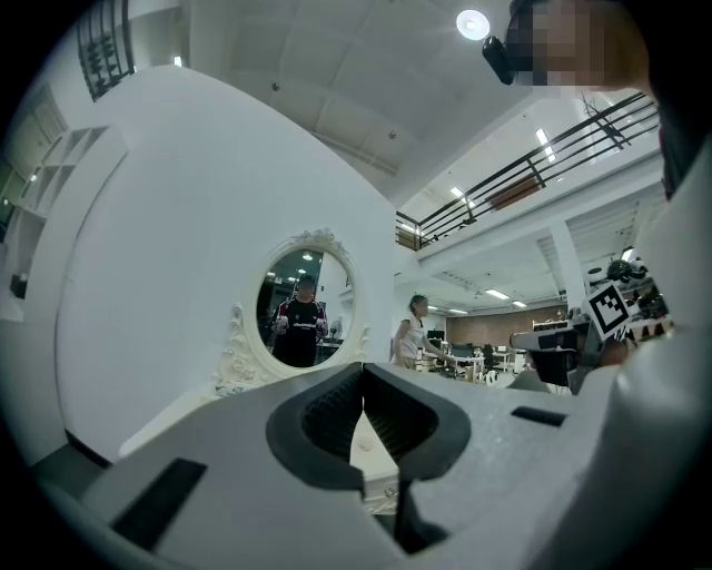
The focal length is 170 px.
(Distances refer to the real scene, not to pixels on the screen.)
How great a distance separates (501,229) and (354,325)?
252.6 cm

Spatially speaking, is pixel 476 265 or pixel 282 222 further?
pixel 476 265

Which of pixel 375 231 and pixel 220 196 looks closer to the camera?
pixel 220 196

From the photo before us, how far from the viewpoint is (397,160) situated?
13.376 feet

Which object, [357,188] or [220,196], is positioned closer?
[220,196]

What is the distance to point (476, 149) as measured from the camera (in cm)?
291.1

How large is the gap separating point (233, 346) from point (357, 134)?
5.032 meters

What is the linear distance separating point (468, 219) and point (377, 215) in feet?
8.207

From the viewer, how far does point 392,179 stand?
15.244 ft

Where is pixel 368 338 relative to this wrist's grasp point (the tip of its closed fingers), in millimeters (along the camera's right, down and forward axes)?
(42, 223, 698)

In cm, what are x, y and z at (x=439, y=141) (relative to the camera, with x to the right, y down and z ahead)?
(193.0, -336.4, 306.3)

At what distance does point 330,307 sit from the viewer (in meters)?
0.812

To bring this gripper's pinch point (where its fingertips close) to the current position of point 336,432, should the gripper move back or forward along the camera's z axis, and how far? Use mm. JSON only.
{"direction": "back", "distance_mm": 35}

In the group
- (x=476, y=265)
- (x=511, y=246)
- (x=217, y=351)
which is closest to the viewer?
(x=217, y=351)

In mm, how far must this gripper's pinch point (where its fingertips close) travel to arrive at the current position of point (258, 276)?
689

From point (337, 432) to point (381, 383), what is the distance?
0.038 metres

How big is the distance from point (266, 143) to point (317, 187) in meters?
0.448

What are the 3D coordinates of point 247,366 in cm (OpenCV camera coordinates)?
(-43.6, 32.8, 55.0)

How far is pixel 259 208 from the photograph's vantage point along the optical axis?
685 millimetres

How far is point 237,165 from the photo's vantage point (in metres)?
0.656

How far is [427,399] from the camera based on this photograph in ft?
0.204

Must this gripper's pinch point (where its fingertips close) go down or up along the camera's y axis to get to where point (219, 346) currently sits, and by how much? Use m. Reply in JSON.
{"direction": "down", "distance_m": 0.192}

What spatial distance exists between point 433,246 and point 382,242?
8.021 feet

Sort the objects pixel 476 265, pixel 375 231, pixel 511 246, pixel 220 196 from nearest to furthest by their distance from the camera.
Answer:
1. pixel 220 196
2. pixel 375 231
3. pixel 511 246
4. pixel 476 265

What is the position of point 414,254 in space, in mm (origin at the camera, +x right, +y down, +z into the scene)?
(1167, -608, 3395)

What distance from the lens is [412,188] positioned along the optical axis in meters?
4.166

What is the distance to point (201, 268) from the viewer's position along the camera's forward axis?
0.533 meters
